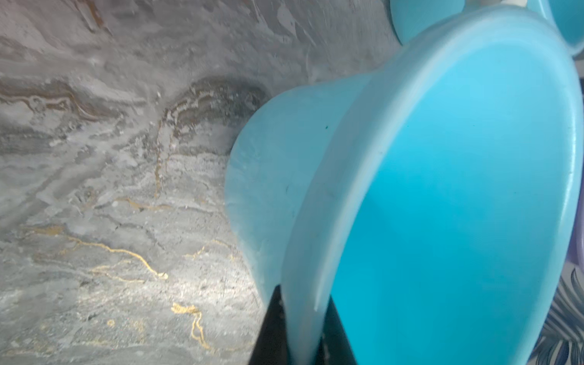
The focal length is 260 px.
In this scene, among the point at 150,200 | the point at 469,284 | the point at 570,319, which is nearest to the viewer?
the point at 469,284

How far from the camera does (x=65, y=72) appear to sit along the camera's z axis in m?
0.17

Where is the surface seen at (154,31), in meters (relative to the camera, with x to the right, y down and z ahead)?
(-0.099, -0.103, 0.184)

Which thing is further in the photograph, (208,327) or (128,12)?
(208,327)

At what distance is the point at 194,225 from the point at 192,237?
10 millimetres

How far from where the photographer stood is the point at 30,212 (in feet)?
0.63

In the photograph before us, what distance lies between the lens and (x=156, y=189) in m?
0.22

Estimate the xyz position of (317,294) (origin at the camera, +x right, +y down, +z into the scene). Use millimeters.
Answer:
(7, 26, 69)

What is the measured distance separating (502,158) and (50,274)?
31.3 cm

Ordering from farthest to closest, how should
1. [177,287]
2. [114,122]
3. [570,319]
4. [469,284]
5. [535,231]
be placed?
[570,319], [177,287], [114,122], [469,284], [535,231]

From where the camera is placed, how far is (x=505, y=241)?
0.15 m

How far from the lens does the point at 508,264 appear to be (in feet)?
0.50

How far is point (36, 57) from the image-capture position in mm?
167

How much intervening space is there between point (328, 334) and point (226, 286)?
0.23 m

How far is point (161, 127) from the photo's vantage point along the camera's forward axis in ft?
0.69

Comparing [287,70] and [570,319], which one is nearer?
[287,70]

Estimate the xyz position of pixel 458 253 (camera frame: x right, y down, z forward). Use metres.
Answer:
(0.110, 0.043, 0.169)

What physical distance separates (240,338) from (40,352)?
0.16 metres

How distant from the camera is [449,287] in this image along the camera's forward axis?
0.557ft

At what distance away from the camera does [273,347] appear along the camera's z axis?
0.212 feet

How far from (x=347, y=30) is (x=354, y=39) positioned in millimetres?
13

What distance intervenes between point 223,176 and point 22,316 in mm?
167
